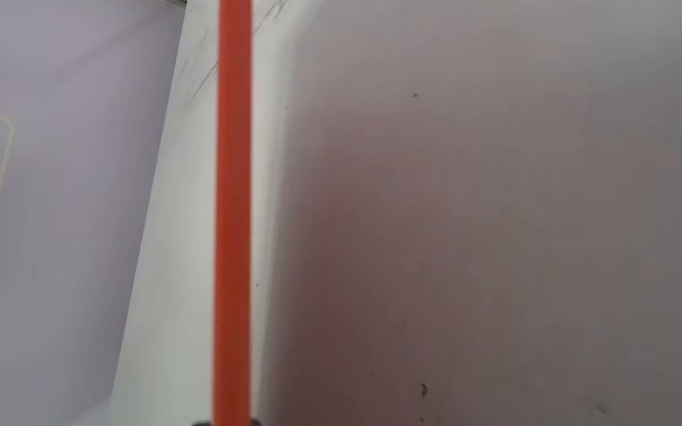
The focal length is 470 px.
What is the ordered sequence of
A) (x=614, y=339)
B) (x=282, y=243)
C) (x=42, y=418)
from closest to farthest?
(x=614, y=339) → (x=282, y=243) → (x=42, y=418)

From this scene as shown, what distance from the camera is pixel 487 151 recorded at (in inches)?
5.34

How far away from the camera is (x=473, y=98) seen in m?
0.142

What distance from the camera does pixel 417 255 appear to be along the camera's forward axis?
147 millimetres

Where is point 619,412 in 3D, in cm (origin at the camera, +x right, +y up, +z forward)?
(4.9, -3.4, 10.7)

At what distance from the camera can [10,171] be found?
0.344m

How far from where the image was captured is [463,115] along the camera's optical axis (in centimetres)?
14.3

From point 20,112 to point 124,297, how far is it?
180 millimetres

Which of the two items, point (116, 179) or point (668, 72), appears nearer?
point (668, 72)

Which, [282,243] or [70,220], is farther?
[70,220]

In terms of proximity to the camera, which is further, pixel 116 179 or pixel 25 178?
pixel 116 179

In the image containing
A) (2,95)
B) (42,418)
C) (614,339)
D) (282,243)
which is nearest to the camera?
(614,339)

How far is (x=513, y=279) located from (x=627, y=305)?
2.2 centimetres

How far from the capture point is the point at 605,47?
119 mm

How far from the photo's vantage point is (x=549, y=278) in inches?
4.70

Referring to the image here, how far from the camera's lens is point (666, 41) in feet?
0.363

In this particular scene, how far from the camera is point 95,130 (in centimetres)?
38.7

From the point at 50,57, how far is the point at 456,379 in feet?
1.299

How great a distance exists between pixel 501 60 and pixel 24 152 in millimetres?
376

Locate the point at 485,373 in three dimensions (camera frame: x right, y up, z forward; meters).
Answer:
(0.032, -0.035, 0.127)

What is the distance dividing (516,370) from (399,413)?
36 millimetres

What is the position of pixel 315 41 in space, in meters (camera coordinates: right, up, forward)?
(-0.013, 0.074, 0.215)

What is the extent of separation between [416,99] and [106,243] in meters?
0.342
